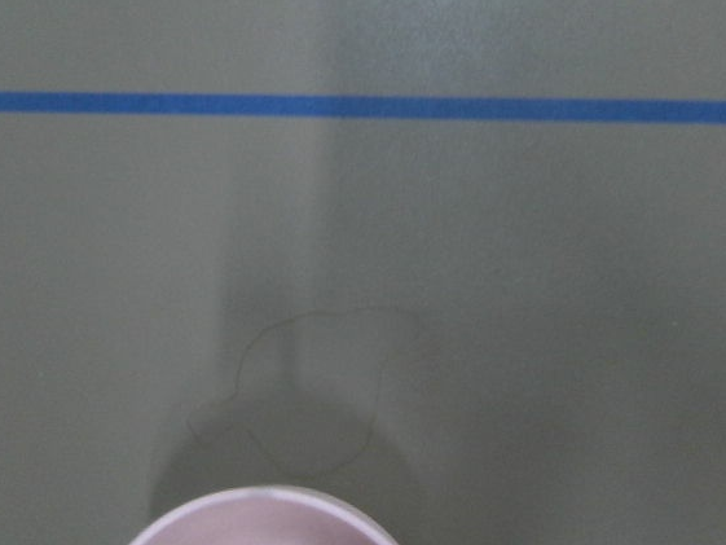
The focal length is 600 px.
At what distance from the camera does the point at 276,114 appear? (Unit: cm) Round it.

about 26 centimeters

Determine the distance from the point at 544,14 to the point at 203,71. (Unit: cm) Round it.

about 15 centimeters

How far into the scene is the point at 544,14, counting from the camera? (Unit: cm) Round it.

about 26 centimeters

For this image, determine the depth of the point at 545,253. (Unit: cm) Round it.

about 25 centimeters

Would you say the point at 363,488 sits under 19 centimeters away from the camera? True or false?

false

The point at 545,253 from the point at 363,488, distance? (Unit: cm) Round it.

about 12 centimeters

